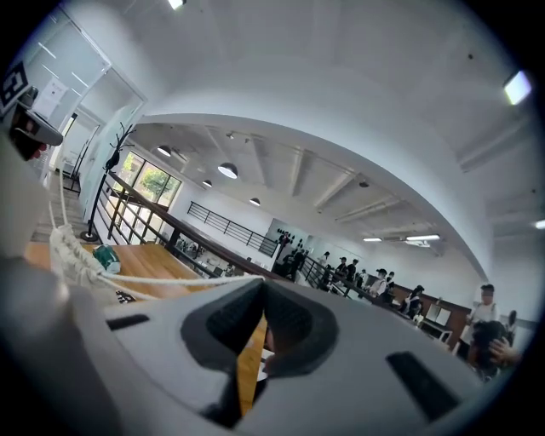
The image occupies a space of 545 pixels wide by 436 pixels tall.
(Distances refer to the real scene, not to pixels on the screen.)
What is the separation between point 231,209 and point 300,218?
372.5 cm

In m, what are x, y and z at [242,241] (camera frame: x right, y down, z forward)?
(-1.228, 1.251, 6.449)

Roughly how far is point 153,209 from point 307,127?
1.706 metres

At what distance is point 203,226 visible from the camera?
21.807ft

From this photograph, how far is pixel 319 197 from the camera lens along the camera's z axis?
18.137ft

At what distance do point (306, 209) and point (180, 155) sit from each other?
249.70 inches

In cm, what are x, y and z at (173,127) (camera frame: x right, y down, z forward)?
(-358.5, -347.4, 369.1)

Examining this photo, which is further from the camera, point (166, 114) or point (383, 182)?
point (166, 114)

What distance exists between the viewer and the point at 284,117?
99.3 centimetres

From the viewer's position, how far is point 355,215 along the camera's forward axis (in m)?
4.659

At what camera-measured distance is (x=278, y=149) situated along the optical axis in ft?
12.135

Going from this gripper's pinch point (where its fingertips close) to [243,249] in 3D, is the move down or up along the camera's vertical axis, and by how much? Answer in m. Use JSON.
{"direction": "down", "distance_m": 1.626}

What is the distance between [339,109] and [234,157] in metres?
4.713

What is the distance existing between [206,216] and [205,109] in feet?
20.636

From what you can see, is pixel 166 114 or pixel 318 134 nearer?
pixel 318 134

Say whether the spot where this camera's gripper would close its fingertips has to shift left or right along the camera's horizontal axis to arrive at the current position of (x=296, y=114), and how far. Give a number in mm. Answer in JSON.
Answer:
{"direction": "right", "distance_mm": 291}

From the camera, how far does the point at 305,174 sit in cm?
444.7

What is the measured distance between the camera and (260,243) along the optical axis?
21.058ft

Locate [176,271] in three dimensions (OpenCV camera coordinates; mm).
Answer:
(-594, 361, 715)

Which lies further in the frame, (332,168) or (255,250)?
(255,250)

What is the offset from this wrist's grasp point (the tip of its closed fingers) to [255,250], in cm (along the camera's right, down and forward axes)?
(-51.4, 165.1, 622.7)

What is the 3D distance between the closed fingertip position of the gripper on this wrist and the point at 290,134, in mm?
1240

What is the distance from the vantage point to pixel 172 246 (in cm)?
100.7

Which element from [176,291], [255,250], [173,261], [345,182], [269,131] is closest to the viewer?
[176,291]

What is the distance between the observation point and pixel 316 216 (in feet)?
21.535

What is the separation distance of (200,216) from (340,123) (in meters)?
7.332

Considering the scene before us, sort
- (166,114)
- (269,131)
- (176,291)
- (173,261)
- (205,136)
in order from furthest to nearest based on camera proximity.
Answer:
(205,136)
(166,114)
(269,131)
(173,261)
(176,291)
